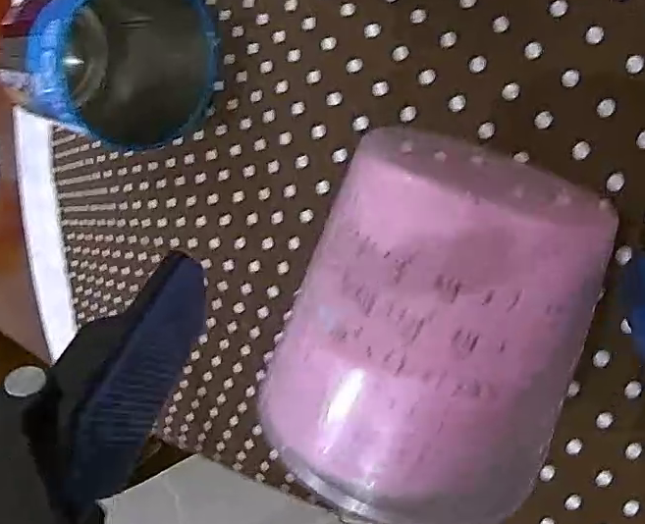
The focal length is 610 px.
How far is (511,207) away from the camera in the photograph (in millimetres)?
98

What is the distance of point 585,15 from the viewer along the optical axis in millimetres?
122

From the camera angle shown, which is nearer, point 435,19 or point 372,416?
point 372,416

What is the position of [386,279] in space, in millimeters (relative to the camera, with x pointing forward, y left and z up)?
(106, -11, -3)

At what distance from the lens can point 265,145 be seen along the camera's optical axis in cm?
21.3

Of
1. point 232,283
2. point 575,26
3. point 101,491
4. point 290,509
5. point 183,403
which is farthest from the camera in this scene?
point 290,509

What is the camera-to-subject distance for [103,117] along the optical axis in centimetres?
21.1

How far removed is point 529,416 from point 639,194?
0.06 m

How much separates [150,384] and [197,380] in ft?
0.62

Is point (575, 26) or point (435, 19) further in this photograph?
point (435, 19)

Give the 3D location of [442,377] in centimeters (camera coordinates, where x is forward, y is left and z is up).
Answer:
(10.2, -2.0, -2.0)

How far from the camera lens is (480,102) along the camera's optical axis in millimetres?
148

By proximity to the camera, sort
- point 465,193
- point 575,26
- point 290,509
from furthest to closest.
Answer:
point 290,509 > point 575,26 > point 465,193

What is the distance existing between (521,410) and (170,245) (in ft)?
0.66

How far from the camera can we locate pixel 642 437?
13.3 centimetres

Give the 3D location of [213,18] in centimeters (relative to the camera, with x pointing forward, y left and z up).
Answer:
(22.4, 4.5, 9.4)

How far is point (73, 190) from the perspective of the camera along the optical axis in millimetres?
358

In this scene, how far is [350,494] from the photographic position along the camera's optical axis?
108 mm

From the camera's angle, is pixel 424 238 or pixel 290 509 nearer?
pixel 424 238

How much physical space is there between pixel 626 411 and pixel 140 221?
9.15 inches

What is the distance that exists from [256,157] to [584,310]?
13.9 cm

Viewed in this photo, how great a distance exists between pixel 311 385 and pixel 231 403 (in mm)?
157

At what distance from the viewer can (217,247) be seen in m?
0.25
